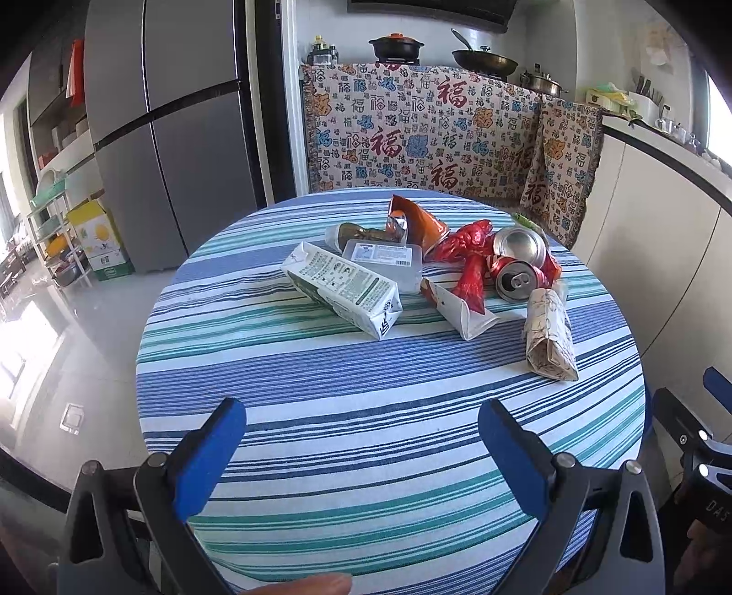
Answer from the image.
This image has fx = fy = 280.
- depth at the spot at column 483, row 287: 29 centimeters
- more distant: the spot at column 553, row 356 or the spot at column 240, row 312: The spot at column 240, row 312
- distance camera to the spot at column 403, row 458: 17 centimeters
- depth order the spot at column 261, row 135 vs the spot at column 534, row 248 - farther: The spot at column 261, row 135
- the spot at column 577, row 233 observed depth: 79 centimeters
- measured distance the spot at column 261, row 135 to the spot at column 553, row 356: 105 centimeters
